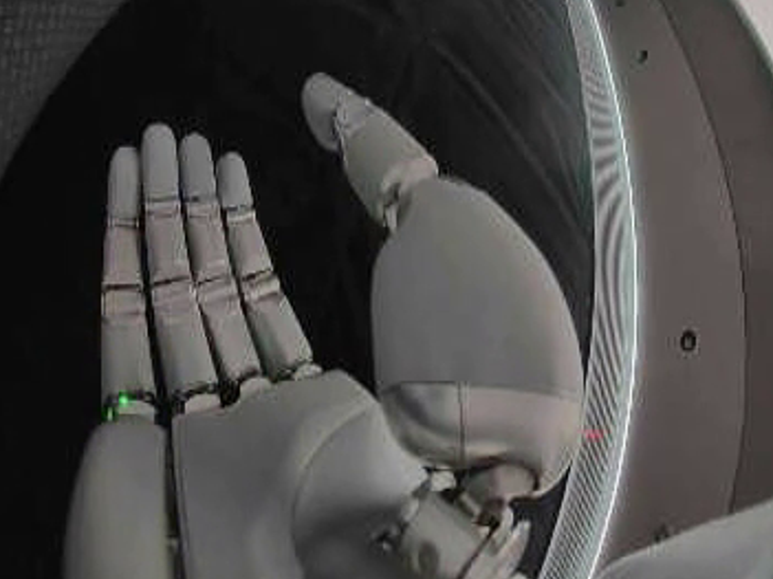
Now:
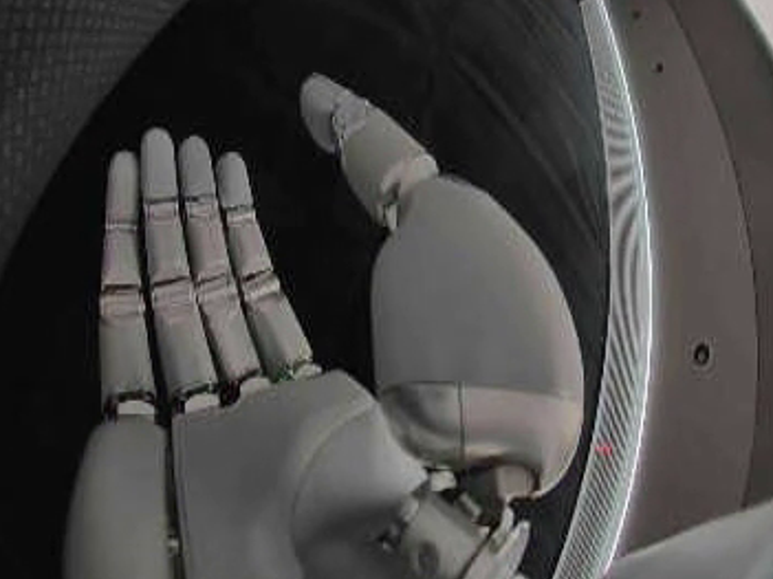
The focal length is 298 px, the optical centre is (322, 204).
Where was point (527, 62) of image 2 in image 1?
[510, 51]
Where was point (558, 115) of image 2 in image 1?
[541, 104]
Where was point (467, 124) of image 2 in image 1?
[449, 113]
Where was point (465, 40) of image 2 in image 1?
[447, 28]
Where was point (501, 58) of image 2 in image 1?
[483, 46]
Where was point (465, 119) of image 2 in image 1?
[446, 108]
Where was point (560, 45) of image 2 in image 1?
[544, 34]
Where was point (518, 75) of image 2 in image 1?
[501, 64]
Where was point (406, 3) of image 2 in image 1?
out of view
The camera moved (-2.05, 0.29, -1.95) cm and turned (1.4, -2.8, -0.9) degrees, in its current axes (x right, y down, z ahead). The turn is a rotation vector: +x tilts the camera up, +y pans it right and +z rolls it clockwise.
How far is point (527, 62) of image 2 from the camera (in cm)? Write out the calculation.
Match in image 1: (510, 51)
Lens distortion: too large to triangulate
Depth: about 102.4 cm
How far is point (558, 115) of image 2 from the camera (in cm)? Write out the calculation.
Match in image 1: (541, 104)
Lens distortion: too large to triangulate
Depth: about 104.8 cm
